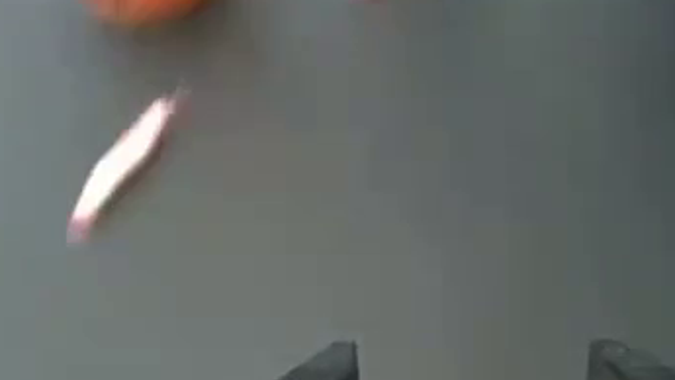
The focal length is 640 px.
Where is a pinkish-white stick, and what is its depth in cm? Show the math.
Position in the image: (130, 153)
Endpoints: (69, 227), (176, 94)
Size in the image = sqrt((176 - 69)^2 + (227 - 94)^2) = 171 px
True size ≈ 10.8 cm
Depth = focal length * true size / size in the image = 640 * 10.8 / 171 = 40.4 cm
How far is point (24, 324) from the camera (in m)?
0.339
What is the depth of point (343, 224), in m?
0.366
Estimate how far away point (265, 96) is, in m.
0.412
